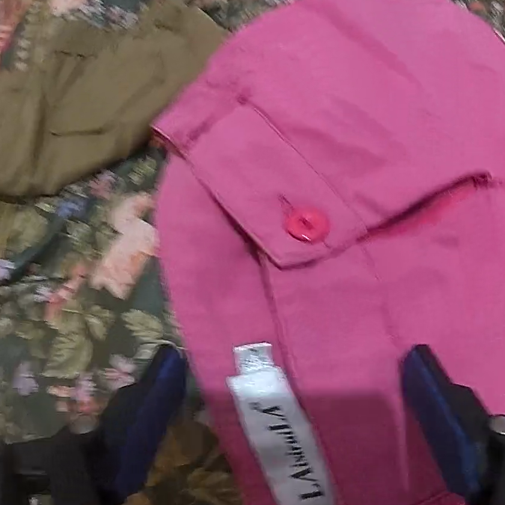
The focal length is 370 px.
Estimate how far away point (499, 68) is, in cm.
23.5
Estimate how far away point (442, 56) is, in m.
0.227
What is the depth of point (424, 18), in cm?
24.3
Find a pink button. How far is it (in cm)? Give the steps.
Pixel: (305, 223)
Edges: (284, 224), (329, 226)
Apparent size = √((329 - 284)² + (226 - 224)²) = 45 px
Actual size ≈ 1.8 cm
Depth = focal length · actual size / apparent size = 370 · 1.8 / 45 = 14.8 cm
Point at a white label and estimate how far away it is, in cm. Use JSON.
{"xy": [279, 445], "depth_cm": 10.3}
